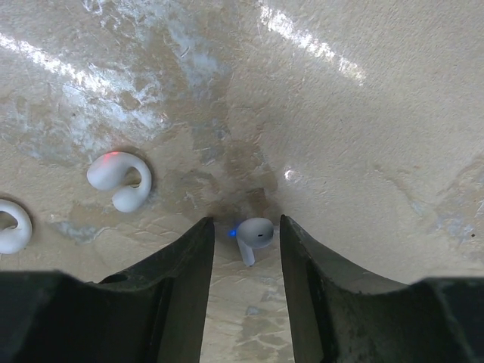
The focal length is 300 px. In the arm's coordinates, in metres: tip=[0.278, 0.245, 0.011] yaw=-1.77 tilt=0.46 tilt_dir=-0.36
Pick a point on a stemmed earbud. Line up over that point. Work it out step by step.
Stemmed earbud: pixel (107, 173)
Going straight down, the gripper lands at: (245, 221)
Gap right in the picture ≈ -0.058 m
Gap up in the picture ≈ 0.033 m
Picture right, in the arm's axes = (cos(yaw), sin(yaw)) = (cos(-1.77), sin(-1.77)) = (-0.198, -0.980)
Picture up, in the arm's axes = (-sin(yaw), cos(yaw)) = (0.980, -0.198)
Move = gap right · picture right + gap up · picture up = -0.058 · (-0.198, -0.980) + 0.033 · (0.980, -0.198) = (0.044, 0.050) m
Target = tip + move = (0.278, 0.245) + (0.044, 0.050) = (0.322, 0.295) m
Length of the move = √(0.044² + 0.050²) = 0.067 m
Lined up already (within 0.02 m)? 0.067 ≥ 0.02, so no
